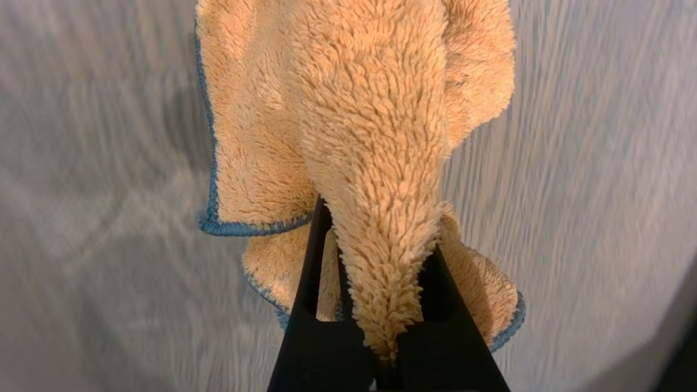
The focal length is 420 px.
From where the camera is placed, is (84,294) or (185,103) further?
(84,294)

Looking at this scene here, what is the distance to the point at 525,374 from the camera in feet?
1.372

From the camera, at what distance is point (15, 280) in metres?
0.260

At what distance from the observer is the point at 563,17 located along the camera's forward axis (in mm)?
252

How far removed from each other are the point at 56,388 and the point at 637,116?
1.578 ft

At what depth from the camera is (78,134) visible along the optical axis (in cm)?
22.5

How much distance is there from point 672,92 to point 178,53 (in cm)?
32.3

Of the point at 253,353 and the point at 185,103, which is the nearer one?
the point at 185,103

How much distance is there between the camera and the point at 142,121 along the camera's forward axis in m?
0.229

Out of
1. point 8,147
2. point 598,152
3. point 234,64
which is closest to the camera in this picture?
point 234,64

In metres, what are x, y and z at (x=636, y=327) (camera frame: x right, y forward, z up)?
(0.283, 0.413, -0.130)

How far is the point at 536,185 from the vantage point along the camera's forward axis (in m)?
0.307

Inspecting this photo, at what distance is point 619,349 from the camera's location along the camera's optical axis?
426 mm

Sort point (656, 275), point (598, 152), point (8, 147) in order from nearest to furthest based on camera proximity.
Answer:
point (8, 147)
point (598, 152)
point (656, 275)

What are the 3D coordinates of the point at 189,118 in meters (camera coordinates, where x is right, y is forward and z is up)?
(-0.091, 0.233, 0.045)

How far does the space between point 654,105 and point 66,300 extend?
16.95 inches

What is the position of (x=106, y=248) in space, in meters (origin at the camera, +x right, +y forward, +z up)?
(-0.158, 0.262, -0.034)

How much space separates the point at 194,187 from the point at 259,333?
13.6 centimetres

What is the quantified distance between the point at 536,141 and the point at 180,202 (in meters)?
0.240

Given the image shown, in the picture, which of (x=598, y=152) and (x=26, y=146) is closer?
(x=26, y=146)

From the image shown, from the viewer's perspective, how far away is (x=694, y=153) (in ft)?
1.063

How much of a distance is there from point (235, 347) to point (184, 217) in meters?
0.126

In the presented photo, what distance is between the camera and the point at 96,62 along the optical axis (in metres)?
0.210
